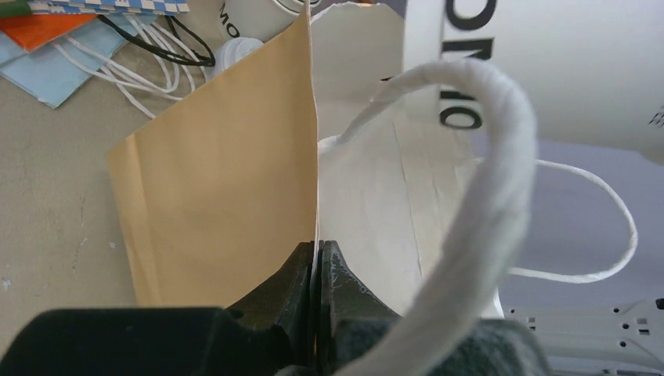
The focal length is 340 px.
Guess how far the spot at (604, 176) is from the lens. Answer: It's 584 mm away.
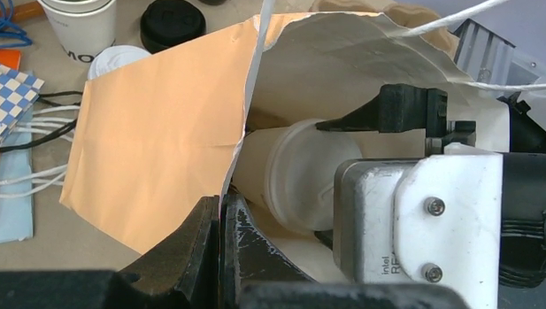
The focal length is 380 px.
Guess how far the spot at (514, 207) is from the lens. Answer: It's 169 mm away.
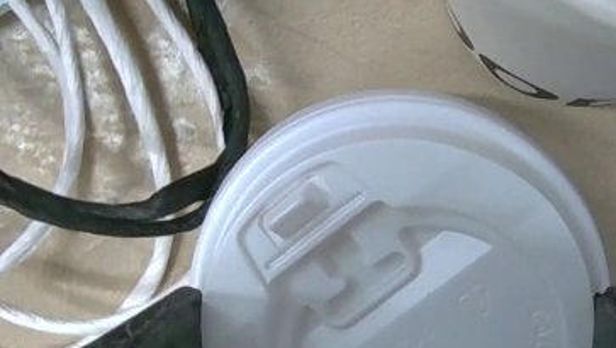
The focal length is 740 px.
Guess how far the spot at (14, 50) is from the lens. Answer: It's 207 mm away.
